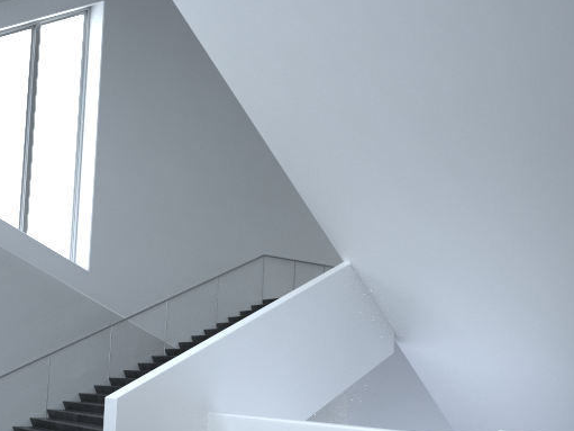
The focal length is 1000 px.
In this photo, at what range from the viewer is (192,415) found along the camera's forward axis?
13858mm

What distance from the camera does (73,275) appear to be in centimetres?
2026

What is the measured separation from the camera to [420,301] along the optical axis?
651 inches

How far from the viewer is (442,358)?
708 inches

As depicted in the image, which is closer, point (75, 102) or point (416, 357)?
point (416, 357)

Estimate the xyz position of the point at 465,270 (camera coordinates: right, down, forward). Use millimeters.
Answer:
(2519, 786, 14250)

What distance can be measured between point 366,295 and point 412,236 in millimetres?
3538

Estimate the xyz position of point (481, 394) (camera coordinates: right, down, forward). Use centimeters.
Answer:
(347, 320, 1792)

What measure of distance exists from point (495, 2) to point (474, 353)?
8559 millimetres

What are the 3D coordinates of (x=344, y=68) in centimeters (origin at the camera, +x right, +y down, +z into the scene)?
(69, -178, 1226)

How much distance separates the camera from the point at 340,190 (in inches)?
605

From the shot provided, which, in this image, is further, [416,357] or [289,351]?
[416,357]

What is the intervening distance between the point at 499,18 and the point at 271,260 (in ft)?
51.6

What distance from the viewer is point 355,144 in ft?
45.0

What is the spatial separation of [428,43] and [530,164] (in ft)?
5.65

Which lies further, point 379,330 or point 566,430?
point 379,330

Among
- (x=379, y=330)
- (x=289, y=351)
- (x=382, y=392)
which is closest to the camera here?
(x=289, y=351)

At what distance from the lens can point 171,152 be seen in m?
22.5

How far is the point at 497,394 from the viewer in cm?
1731

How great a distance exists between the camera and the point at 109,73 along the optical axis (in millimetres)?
21450

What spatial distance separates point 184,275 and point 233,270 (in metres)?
1.53

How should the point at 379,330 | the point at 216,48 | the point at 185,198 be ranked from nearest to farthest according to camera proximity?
the point at 216,48 < the point at 379,330 < the point at 185,198

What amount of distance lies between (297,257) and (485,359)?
9503mm
